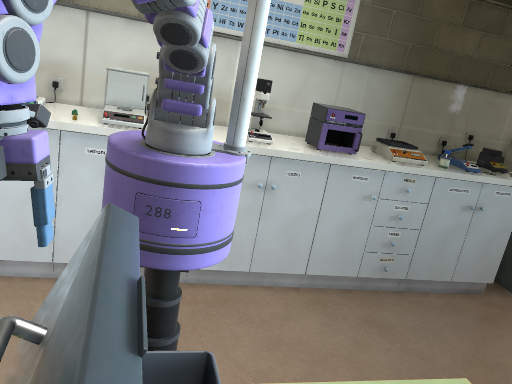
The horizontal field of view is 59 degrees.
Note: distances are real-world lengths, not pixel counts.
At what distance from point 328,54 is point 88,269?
305.0cm

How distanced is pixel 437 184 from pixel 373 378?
145.6 centimetres

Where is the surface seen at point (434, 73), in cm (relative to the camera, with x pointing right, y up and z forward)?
(140.7, 93.4, 358.9)

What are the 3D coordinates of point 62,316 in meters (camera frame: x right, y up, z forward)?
(-0.244, -0.157, 0.574)

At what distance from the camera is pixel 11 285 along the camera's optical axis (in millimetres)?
2624

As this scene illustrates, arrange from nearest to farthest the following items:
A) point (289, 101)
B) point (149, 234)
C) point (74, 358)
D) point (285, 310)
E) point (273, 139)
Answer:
point (74, 358)
point (149, 234)
point (285, 310)
point (273, 139)
point (289, 101)

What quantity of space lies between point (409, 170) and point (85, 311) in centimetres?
287.9

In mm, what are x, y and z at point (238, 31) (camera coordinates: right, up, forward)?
(-120, 1098, 3116)

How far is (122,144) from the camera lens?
1038mm

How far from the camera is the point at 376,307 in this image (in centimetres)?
316.4

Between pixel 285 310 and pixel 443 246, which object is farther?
pixel 443 246

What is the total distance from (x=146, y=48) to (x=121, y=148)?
87.36 inches

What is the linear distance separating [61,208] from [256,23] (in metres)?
1.960

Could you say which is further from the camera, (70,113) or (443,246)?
(443,246)

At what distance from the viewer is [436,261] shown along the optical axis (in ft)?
11.176

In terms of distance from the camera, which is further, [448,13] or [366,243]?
[448,13]

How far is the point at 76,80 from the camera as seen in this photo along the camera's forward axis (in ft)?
9.736

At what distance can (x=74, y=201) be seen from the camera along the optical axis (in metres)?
2.612

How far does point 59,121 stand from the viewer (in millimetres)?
2440

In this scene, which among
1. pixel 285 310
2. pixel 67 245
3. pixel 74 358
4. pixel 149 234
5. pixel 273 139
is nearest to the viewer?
pixel 74 358

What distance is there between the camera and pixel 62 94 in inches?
117.05

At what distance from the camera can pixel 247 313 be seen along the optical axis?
9.155ft

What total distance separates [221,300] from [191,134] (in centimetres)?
202.6
